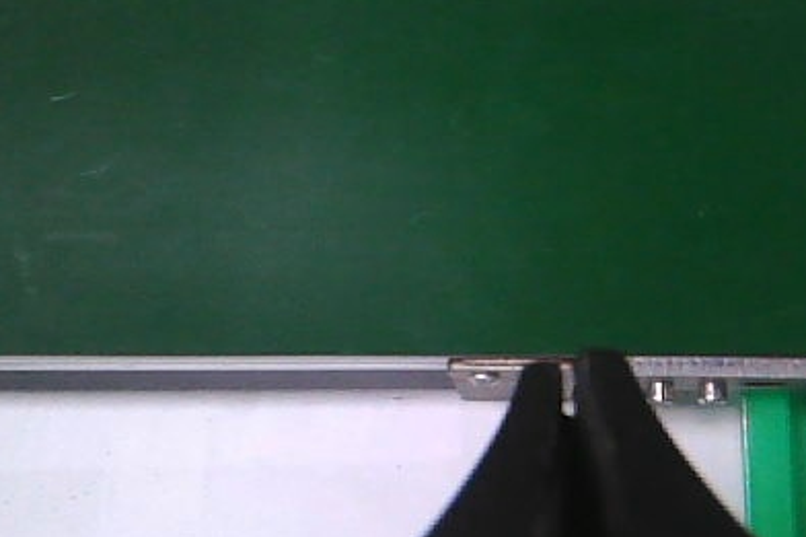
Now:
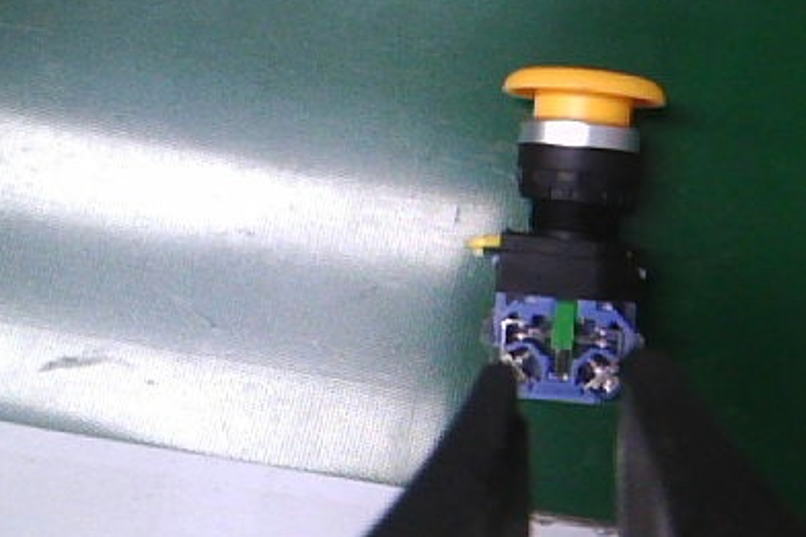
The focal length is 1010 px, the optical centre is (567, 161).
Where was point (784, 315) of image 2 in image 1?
[678, 141]
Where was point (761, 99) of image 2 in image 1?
out of view
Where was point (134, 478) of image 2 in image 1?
[69, 474]
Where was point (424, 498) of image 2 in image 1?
on the gripper
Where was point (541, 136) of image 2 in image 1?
moved
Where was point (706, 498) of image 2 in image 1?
on the gripper
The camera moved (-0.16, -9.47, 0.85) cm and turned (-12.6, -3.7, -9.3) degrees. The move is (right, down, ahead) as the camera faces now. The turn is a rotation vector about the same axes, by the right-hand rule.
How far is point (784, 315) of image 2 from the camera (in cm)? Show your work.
In image 1: (678, 141)
Lens distortion: small
Corrected for the turn = (678, 141) rotated by (12.6, 3.7, 9.3) degrees = (769, -62)
Disparity in y = -62 - 315 = -377 px
Pixels from centre = -62 - 161 = -223 px
Depth = (focal length · move down - pixels from centre · move ahead) / disparity = (1010 · (-9.47) - (-223) · 0.85) / (-377) = (-9564.7 - (-189.55)) / (-377) = -9375.15 / (-377) = 24.9 cm
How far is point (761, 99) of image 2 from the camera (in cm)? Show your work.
In image 1: out of view, so can't triangulate
Depth ≈ 25.4 cm
